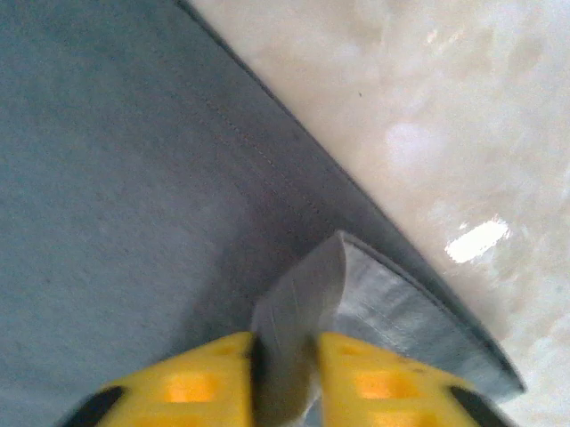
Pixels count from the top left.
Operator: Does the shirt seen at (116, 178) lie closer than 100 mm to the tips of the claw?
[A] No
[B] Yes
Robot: B
